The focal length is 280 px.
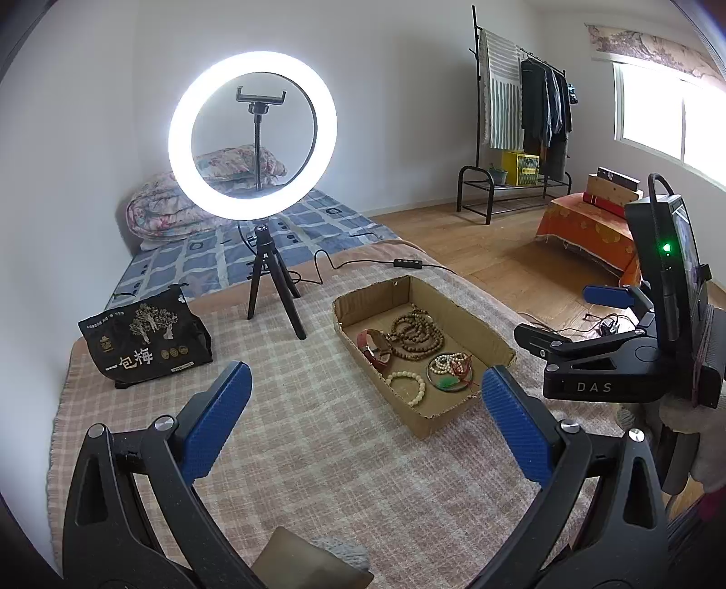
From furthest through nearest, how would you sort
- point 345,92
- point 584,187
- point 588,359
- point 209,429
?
point 584,187 > point 345,92 > point 588,359 > point 209,429

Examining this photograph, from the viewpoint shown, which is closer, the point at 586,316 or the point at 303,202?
the point at 586,316

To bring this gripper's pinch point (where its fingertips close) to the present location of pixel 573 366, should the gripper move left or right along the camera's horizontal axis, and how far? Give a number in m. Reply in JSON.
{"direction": "right", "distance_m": 0.117}

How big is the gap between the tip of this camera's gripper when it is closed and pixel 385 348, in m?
0.298

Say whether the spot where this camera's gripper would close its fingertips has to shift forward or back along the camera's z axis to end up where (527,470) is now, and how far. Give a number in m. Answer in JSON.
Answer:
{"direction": "back", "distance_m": 0.067}

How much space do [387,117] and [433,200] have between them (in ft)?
2.624

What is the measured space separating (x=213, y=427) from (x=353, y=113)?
6.234 ft

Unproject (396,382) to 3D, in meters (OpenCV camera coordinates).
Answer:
(0.047, 0.138, 0.379)

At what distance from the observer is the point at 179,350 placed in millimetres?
382

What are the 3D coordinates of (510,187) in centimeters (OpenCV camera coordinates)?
(113.1, -75.5, 185.7)

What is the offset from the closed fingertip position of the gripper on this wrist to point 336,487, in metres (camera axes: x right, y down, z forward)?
(-0.030, 0.193, 0.123)

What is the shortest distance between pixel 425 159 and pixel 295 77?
1878 mm

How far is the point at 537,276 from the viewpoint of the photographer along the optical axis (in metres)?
1.220

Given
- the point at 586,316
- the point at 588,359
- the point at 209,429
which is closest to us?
the point at 209,429

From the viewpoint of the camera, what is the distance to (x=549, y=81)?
1394 mm

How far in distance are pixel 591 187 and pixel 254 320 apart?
79.44 inches

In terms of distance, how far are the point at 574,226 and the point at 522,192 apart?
1325 millimetres

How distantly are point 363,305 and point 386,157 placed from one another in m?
1.645

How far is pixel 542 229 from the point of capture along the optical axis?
146.7 centimetres

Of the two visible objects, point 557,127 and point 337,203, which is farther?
point 557,127

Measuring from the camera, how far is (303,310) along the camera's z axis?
21.41 inches

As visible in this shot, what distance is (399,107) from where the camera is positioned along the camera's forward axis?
1667 mm

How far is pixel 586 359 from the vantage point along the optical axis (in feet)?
0.382

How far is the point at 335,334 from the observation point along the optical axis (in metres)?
0.481

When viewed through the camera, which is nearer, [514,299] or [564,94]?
[514,299]

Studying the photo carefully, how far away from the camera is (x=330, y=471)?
272mm

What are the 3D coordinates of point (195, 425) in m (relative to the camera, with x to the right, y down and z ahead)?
(-0.053, 0.044, 0.068)
